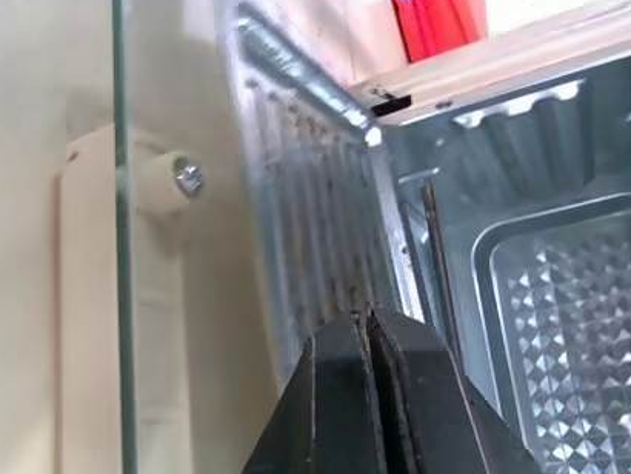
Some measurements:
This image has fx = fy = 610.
Depth reading at the point at x=51, y=440 (mm)? Leave out the unit.
Answer: 152
How far from the point at x=545, y=433 is the point at x=419, y=305 (mm)? Leave out the unit.
Answer: 143
Is distance camera to the point at x=579, y=91 smaller than 100 mm?
Answer: no
How far away from the viewer does the point at x=459, y=405 sit (mm)? Leave out the unit.
Answer: 67
